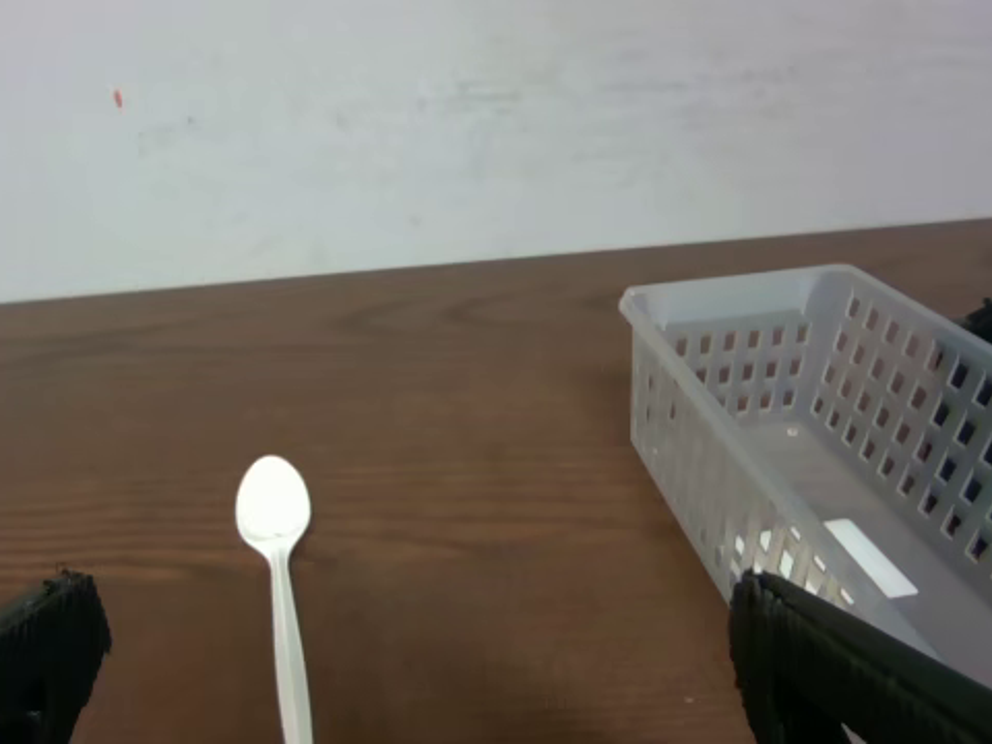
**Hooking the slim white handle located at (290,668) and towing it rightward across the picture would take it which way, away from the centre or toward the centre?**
toward the centre

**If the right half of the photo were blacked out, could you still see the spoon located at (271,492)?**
yes

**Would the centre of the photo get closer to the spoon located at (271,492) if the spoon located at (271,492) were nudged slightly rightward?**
yes

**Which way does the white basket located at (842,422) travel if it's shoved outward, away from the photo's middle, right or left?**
right

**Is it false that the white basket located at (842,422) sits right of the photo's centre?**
no

